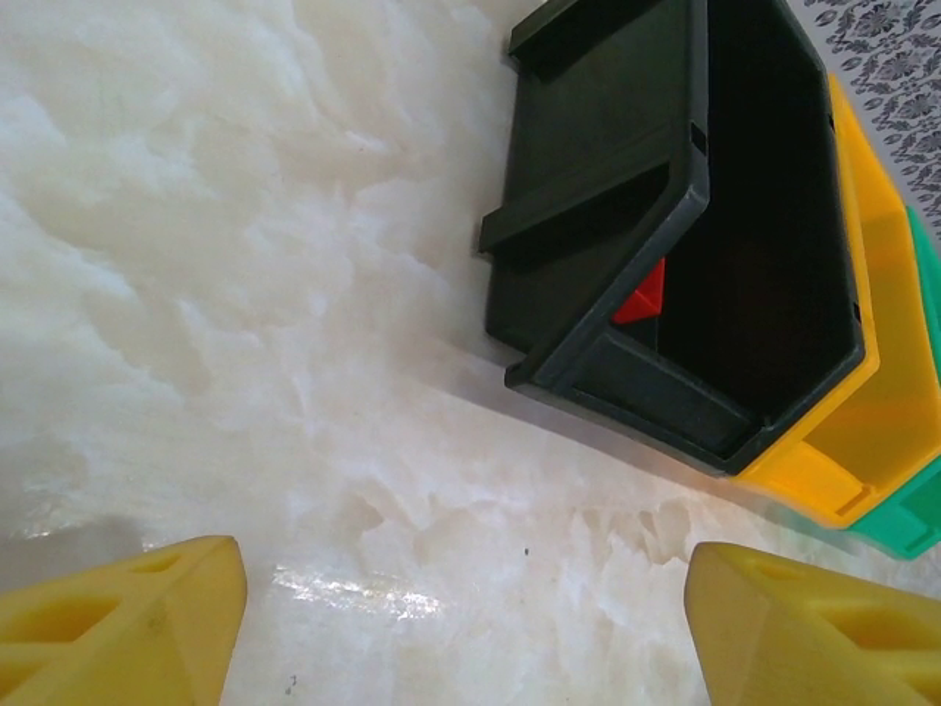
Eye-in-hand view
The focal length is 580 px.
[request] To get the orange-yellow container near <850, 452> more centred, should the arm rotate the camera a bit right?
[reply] Yes.
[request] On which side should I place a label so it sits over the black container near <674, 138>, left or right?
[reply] Right.
